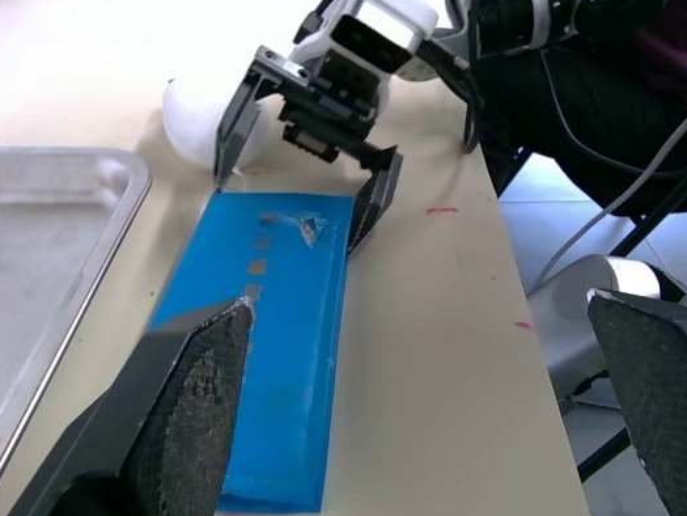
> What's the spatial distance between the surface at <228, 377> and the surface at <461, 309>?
18.2 cm
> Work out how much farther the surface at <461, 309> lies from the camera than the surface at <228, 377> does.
16.5 cm
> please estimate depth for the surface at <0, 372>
23.3 cm
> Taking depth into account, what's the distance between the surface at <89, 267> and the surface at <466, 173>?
23.1 cm
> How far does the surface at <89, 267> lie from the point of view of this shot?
26.2 cm
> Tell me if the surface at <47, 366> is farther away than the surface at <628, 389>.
yes
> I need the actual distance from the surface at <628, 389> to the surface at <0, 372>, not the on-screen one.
25.0 cm
